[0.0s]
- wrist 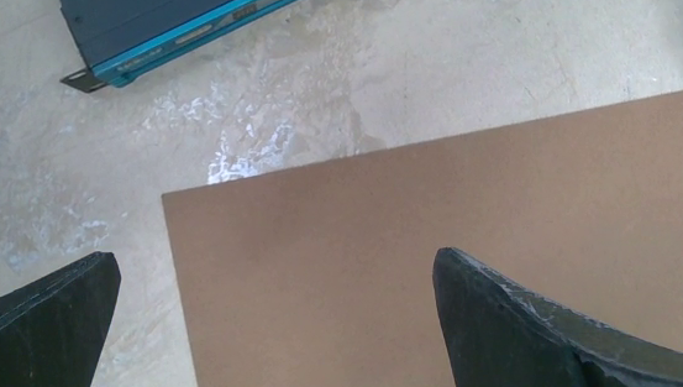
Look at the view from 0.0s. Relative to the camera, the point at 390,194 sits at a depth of 14 inches.
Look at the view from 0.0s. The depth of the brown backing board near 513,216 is 14 inches.
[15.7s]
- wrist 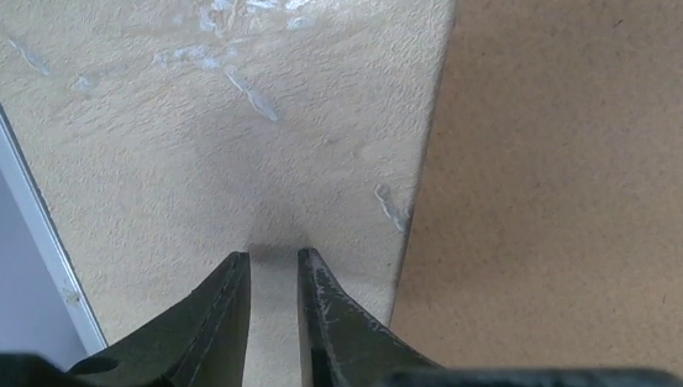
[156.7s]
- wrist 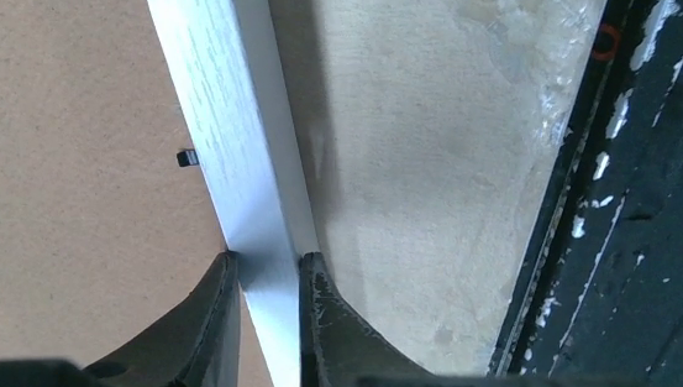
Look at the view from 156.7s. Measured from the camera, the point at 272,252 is 5 inches away.
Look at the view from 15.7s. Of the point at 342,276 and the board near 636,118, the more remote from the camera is the point at 342,276.
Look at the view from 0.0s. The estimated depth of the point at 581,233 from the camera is 14 inches.
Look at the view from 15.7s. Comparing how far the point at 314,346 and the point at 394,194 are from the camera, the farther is the point at 394,194.
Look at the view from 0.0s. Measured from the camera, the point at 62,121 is 13 inches away.
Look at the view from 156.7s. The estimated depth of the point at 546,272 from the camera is 7 inches.
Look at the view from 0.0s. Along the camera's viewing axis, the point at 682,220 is 14 inches out.
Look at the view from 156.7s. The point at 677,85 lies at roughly 5 inches from the camera.
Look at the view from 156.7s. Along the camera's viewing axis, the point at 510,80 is 5 inches out.
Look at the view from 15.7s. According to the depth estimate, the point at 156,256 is 6 inches from the camera.
